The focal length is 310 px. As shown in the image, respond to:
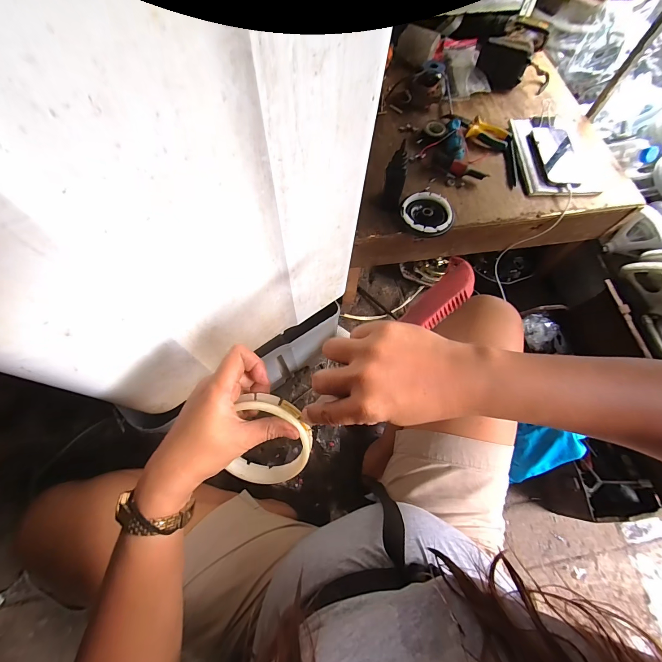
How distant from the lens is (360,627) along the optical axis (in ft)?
0.726

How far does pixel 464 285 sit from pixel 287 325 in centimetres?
33.0

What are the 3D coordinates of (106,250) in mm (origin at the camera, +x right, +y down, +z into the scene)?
(-162, -58, 225)

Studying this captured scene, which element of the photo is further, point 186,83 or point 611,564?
point 611,564

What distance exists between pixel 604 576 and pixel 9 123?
3.689 ft

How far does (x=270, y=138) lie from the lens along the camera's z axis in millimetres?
233

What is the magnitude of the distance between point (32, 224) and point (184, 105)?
0.112 m

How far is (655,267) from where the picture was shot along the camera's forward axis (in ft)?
2.095

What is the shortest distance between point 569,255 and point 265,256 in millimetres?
838

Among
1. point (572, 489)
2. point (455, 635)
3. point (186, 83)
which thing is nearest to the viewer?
point (186, 83)

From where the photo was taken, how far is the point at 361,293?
93.6 centimetres

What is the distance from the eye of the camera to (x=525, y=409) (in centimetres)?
22.8

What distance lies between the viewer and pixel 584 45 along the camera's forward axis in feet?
2.751

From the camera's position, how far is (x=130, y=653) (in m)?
0.225

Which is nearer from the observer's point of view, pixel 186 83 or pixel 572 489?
pixel 186 83

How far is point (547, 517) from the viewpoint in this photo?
2.342ft

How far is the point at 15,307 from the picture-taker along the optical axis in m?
0.207

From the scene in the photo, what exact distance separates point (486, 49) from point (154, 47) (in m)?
0.912

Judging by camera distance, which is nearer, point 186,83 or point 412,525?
point 186,83

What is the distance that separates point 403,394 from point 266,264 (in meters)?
0.223

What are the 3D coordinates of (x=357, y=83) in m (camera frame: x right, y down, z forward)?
(0.020, -0.192, 0.241)

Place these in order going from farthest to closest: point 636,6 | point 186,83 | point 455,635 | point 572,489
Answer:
point 636,6
point 572,489
point 455,635
point 186,83

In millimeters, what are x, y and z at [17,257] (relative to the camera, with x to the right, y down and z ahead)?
(-186, -44, 185)
